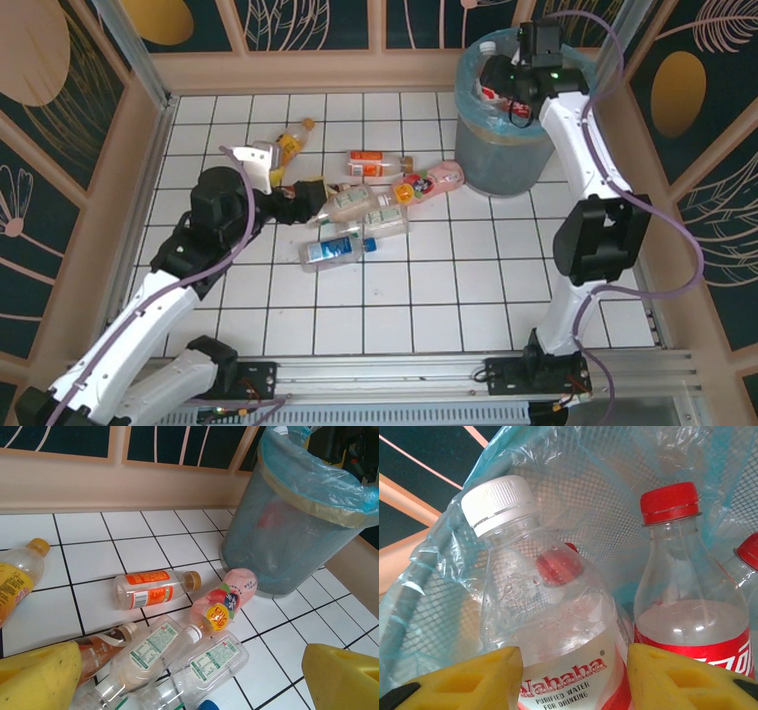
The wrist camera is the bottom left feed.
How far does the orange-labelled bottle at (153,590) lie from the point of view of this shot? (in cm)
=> approx. 38.1 centimeters
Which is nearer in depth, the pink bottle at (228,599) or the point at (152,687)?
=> the point at (152,687)
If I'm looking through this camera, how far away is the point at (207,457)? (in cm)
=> approx. 62.8 centimeters
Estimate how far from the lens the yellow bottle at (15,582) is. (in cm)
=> approx. 31.7 centimeters
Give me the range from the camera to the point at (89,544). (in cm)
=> approx. 47.6 centimeters
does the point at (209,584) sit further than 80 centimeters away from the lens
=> no
